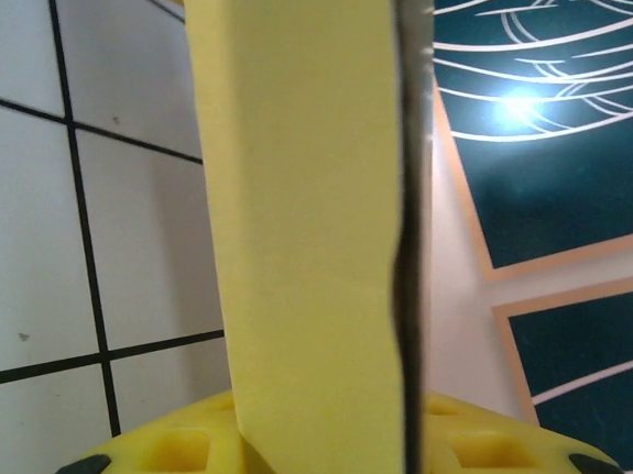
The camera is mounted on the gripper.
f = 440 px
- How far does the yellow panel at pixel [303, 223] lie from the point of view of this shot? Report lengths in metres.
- It's about 0.052 m away.
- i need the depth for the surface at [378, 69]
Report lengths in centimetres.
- That's 4.7 cm.
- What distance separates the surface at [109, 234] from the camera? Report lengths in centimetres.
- Somewhere near 18.7 cm.
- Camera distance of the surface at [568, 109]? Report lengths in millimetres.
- Roughly 362 mm.
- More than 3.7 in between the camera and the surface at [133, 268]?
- Yes.
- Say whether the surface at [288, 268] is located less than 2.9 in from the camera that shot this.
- Yes.
